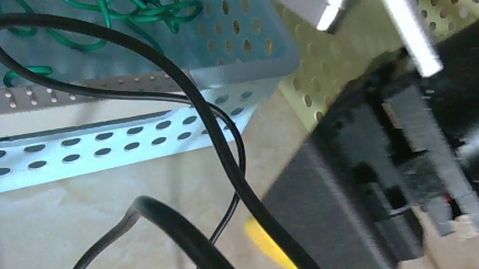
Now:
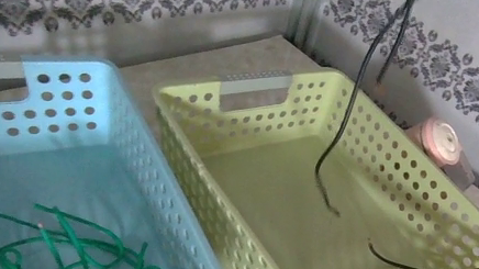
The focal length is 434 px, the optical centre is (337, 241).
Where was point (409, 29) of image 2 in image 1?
out of view
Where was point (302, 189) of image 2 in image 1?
out of view
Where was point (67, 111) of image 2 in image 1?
out of view
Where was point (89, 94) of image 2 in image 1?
out of view
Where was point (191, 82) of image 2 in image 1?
out of view
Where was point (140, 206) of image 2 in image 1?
out of view
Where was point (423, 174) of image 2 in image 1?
out of view
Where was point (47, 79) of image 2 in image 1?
out of view
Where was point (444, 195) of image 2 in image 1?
out of view
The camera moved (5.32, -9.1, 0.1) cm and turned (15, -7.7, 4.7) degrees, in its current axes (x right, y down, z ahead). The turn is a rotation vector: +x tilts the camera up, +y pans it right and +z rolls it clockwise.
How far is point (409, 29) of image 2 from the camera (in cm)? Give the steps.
Same point in image 1: out of view, so can't triangulate
Depth ≈ 60.4 cm
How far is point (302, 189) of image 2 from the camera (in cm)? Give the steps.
Same point in image 1: out of view, so can't triangulate
Depth ≈ 45.4 cm
